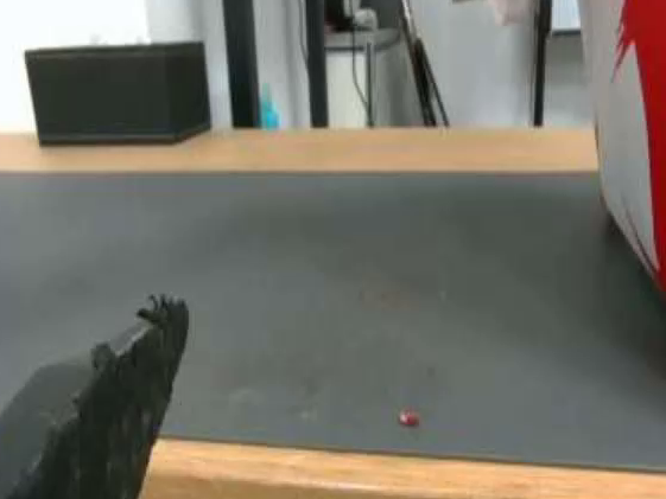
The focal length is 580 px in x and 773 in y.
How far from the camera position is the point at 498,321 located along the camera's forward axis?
0.315 m

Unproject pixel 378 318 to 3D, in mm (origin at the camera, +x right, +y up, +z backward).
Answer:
(26, -29, -327)

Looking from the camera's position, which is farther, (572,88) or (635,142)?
(572,88)

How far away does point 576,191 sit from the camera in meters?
0.506

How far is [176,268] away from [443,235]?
19.3 cm

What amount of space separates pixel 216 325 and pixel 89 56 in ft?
1.875

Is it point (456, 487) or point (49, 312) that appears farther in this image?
point (49, 312)

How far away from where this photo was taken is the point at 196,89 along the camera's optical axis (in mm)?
863

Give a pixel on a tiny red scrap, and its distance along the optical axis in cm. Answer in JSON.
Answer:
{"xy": [408, 416], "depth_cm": 24.6}

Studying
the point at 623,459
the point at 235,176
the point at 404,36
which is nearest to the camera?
the point at 623,459

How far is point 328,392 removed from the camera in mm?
270

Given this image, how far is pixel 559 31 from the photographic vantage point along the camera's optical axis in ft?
8.548

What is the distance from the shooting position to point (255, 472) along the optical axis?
0.234 m

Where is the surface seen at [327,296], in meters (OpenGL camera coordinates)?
(-0.003, -0.022, -0.356)

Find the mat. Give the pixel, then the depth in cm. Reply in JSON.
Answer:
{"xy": [287, 273], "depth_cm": 38.9}

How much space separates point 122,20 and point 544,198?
0.688 meters

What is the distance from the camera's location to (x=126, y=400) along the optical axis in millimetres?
104

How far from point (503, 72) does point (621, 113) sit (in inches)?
111.11

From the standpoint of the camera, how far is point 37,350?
32.4 cm
